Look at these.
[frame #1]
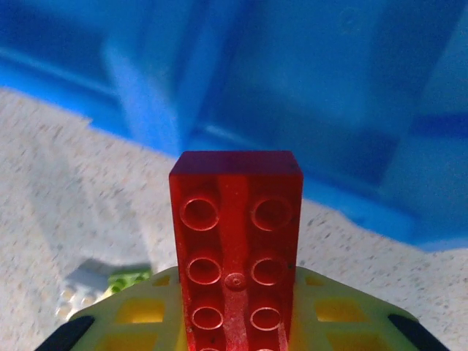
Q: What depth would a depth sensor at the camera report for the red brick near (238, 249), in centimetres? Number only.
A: 7.0
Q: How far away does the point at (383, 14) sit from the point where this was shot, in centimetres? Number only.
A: 18.0
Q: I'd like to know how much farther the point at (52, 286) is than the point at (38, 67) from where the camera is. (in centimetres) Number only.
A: 3.5
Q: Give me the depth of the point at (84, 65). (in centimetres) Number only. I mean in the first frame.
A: 19.4
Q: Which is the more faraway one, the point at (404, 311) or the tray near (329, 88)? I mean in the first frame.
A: tray near (329, 88)
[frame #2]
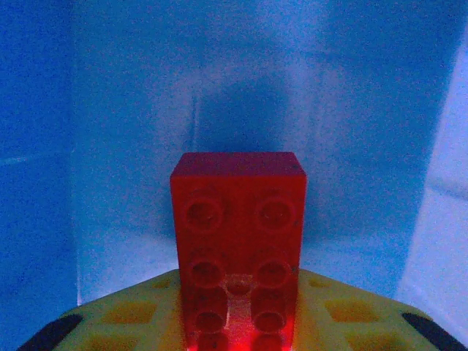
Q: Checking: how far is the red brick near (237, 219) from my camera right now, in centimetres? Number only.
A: 6.8
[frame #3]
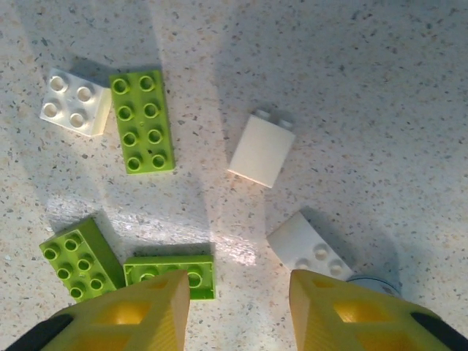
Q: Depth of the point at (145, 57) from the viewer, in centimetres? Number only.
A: 18.1
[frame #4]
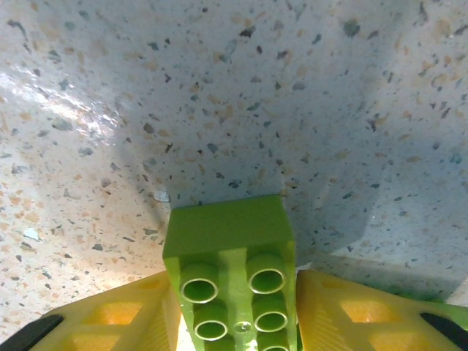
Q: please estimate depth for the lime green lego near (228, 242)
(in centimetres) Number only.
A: 6.9
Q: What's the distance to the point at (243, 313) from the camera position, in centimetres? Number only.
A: 7.8
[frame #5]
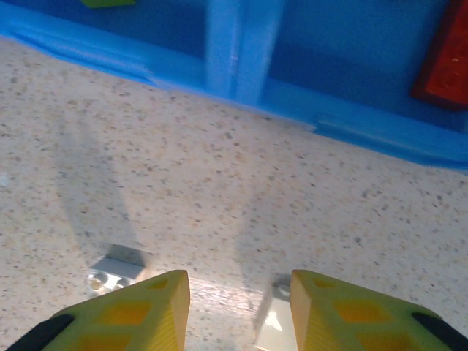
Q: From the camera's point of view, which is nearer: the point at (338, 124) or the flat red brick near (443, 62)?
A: point at (338, 124)
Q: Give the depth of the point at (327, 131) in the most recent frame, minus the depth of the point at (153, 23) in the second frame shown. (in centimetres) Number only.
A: 6.0
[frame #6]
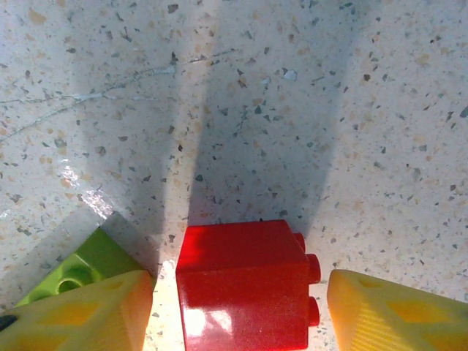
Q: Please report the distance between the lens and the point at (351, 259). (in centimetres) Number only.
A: 11.7
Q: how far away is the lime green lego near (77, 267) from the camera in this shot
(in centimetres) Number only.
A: 9.2
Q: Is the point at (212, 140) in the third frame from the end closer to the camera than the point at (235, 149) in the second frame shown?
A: yes
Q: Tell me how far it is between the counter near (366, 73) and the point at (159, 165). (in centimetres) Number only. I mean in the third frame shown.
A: 14.7
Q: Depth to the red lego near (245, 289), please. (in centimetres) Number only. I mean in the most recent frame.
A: 8.3
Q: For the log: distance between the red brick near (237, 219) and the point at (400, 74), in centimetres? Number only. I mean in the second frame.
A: 7.4
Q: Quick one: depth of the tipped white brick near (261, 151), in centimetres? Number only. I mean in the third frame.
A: 18.0
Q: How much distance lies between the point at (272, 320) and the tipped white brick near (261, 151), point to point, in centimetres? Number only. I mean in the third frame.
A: 13.9
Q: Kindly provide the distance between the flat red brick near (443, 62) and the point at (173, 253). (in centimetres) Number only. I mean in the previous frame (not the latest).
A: 20.3
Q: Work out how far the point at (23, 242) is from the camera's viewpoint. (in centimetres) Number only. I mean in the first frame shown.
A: 22.5
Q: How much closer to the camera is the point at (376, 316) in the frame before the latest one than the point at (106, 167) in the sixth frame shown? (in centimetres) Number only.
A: 3.6
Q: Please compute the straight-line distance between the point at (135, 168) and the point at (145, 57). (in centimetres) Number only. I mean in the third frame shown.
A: 7.1
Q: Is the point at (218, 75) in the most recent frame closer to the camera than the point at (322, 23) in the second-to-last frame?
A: yes
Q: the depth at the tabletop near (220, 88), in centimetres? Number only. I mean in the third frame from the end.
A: 6.6
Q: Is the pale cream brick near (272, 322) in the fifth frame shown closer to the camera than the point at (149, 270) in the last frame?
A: no
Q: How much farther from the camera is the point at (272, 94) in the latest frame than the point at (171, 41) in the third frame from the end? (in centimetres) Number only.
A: 3.9
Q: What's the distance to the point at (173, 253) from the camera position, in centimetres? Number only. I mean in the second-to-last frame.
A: 20.2
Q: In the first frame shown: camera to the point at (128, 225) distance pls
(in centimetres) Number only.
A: 21.7
